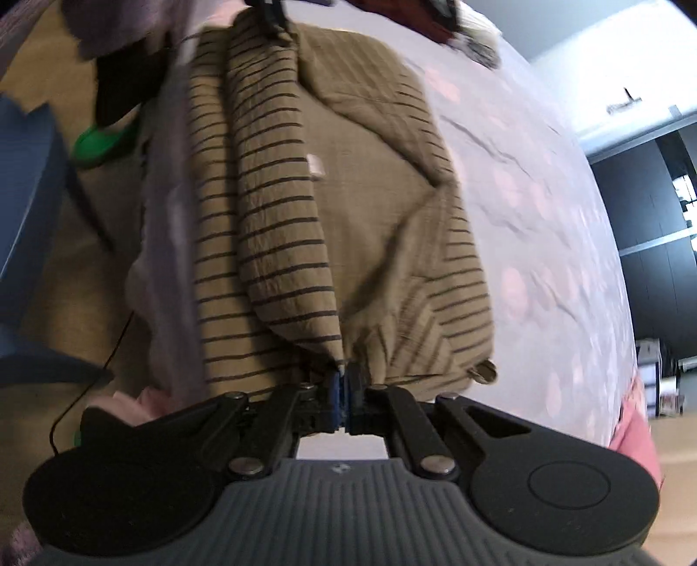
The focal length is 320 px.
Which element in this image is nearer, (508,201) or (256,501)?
(256,501)

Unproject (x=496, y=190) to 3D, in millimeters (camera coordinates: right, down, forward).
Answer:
(219, -152, 427)

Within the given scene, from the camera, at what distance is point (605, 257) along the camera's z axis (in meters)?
0.880

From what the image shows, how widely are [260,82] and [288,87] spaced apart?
0.81 inches

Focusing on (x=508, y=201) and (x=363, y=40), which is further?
(x=508, y=201)

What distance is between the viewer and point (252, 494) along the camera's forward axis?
48 mm

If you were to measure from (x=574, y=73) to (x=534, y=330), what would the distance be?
2603 mm

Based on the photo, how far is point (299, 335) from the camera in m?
0.136

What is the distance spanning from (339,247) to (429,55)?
46.5 centimetres

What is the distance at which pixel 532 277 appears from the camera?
17.20 inches

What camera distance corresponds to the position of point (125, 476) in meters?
0.046

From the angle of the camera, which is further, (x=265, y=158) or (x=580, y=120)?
(x=580, y=120)

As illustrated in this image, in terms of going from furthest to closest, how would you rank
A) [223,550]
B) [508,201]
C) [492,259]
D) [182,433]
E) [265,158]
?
[508,201], [492,259], [265,158], [182,433], [223,550]

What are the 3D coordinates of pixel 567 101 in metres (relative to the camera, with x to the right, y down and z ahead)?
(1.700, -1.485, 1.758)

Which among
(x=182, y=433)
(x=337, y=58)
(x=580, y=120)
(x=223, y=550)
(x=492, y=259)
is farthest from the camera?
(x=580, y=120)

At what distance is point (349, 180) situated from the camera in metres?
0.213

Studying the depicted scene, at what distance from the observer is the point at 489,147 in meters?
0.453

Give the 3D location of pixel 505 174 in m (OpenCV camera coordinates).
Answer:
(0.259, -0.195, 0.464)

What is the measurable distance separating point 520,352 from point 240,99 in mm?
407

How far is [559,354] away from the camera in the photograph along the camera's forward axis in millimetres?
455

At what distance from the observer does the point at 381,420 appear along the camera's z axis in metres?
0.090

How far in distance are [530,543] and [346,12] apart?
551 millimetres

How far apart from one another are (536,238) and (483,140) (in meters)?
0.185
